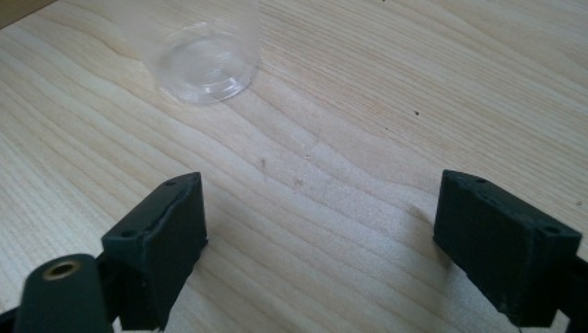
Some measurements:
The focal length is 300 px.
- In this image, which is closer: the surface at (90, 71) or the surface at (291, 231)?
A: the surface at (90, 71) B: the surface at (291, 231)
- B
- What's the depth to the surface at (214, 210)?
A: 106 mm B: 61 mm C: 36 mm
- A
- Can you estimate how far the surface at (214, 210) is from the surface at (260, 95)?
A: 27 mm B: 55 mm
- B
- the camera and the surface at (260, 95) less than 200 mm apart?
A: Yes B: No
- A
